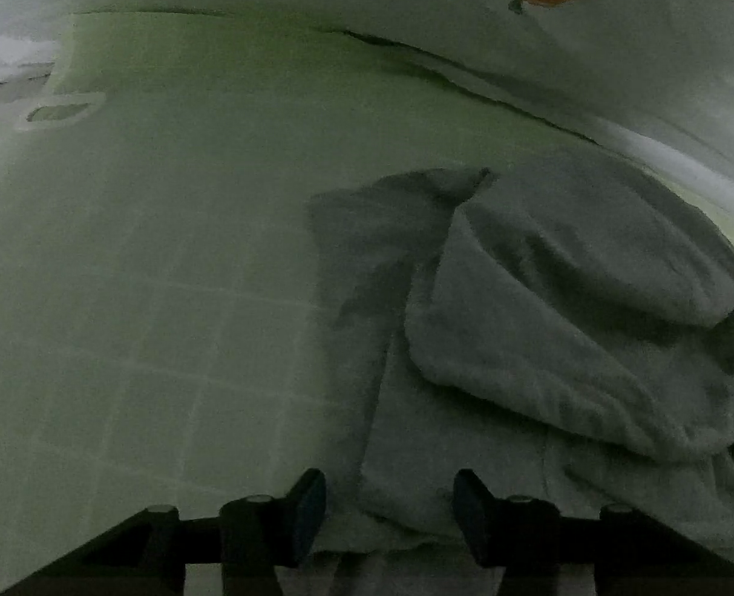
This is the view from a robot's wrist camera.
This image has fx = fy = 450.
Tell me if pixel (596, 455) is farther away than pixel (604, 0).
nope

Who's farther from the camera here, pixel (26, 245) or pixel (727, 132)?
pixel (727, 132)

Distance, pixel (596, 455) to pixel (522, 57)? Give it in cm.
approximately 32.3 centimeters

